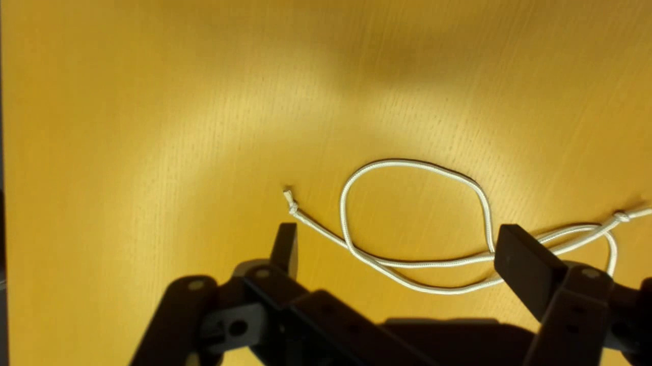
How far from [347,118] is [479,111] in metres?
0.122

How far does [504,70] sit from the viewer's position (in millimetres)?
329

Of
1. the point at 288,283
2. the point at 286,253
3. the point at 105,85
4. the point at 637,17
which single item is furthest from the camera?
the point at 105,85

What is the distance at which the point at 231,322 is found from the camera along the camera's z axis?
0.369 ft

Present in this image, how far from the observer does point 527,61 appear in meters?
0.325

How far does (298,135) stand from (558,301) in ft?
0.974

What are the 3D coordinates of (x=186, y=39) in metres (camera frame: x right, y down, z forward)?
(-0.129, -0.133, 0.341)

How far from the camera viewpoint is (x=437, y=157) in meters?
0.364

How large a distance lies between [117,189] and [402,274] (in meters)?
0.330

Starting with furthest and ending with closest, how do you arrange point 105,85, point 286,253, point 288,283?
point 105,85 > point 286,253 > point 288,283

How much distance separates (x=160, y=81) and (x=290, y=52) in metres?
0.130

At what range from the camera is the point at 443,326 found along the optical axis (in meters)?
0.095

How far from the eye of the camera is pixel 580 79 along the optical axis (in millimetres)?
327

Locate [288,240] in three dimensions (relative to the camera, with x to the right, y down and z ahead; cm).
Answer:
(-1.5, 2.1, 14.0)

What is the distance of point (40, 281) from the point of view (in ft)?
1.574

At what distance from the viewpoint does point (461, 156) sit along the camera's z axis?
1.185 ft

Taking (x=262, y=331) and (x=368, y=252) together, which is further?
(x=368, y=252)

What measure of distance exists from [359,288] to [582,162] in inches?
10.29

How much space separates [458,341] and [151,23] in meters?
0.364

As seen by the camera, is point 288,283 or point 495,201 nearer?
point 288,283

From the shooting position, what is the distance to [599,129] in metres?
0.341

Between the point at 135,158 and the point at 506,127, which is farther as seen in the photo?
the point at 135,158

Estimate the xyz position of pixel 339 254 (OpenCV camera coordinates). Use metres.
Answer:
(0.013, 0.078, 0.418)
